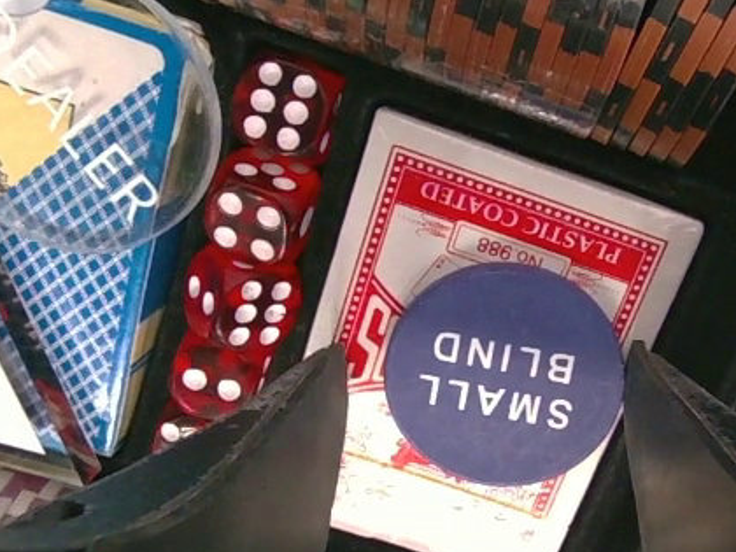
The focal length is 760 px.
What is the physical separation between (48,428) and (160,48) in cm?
8.1

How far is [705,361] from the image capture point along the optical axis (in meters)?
0.132

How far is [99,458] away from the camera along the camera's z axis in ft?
0.564

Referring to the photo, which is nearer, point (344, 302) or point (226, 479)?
point (226, 479)

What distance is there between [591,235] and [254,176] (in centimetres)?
6.4

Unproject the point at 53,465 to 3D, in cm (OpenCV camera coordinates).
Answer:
(-6.4, 3.9, 16.8)

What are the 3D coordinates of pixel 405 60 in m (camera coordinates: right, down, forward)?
(0.007, -0.035, 0.124)

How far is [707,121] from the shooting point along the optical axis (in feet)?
0.366

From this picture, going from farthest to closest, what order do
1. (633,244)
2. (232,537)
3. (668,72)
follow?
(633,244) > (668,72) > (232,537)

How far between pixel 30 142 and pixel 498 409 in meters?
0.098

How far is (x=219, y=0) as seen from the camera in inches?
5.10

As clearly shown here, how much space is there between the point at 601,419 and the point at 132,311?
0.095 metres

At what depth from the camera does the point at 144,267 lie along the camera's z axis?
15.6cm

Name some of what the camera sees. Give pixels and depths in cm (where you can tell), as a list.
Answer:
- blue button [503,374]: 13.9 cm
- clear dealer disc [76,106]
- red-backed deck [512,254]: 14.2 cm

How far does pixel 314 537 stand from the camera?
122mm

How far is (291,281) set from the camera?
15.4cm

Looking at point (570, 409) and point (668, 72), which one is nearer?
point (668, 72)

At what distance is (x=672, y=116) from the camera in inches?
4.45
